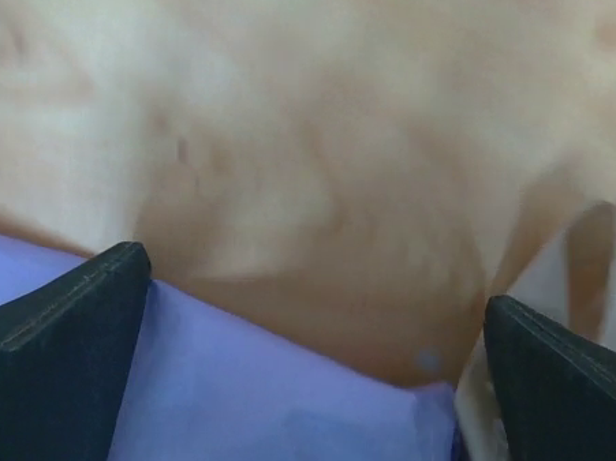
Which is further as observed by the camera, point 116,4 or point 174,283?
point 174,283

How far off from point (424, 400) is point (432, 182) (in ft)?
0.175

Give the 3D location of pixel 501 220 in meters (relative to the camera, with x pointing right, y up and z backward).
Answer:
(0.049, 0.003, -0.147)

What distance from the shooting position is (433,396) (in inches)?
5.70

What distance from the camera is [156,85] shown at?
5.40 inches

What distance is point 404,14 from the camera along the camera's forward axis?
133 millimetres

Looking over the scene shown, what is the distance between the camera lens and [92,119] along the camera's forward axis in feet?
0.457

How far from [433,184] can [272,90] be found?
0.149 ft

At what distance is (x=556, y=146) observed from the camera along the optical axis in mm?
143

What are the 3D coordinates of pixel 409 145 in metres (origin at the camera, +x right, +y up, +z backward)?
(0.025, 0.021, -0.142)

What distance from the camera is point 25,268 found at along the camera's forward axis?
0.447 ft

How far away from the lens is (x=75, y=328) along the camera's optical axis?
0.104m

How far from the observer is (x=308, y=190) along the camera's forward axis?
14.5 centimetres

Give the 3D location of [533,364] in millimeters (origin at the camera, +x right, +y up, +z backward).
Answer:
(44, -26, -113)

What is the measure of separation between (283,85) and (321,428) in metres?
0.080

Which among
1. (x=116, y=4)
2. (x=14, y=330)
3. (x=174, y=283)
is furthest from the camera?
(x=174, y=283)

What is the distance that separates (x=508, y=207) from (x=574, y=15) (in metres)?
0.047

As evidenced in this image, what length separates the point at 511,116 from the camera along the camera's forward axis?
14.1 centimetres

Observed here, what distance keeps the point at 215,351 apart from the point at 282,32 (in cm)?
7.4

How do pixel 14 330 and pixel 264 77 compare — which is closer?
pixel 14 330

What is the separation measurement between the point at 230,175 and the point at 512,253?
0.241 ft

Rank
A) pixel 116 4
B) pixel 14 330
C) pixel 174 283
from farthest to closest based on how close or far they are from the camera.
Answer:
pixel 174 283, pixel 116 4, pixel 14 330

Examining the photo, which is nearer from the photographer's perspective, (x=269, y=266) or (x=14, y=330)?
(x=14, y=330)
